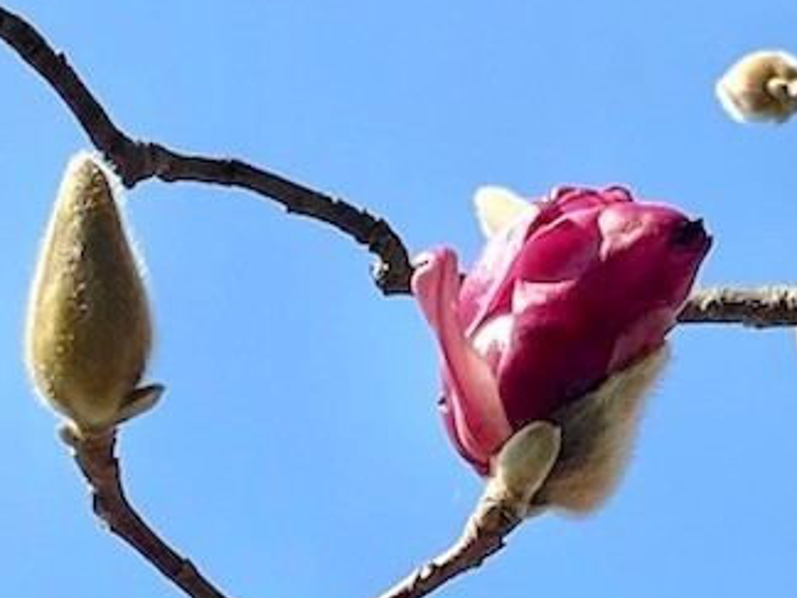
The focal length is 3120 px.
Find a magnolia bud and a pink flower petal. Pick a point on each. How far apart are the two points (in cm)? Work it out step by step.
Magnolia bud: at (89, 308), depth ≈ 42.3 cm
Pink flower petal: at (461, 362), depth ≈ 44.3 cm
Gap across the image ≈ 5.0 cm
Depth gap = 44.3 - 42.3 = 2.0 cm
Straight-line distance = √(gap across the image² + depth gap²) = √(5.0² + 2.0²) = 5.4 cm
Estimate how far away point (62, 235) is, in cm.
42.9
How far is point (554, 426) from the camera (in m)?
0.440
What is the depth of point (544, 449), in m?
0.436
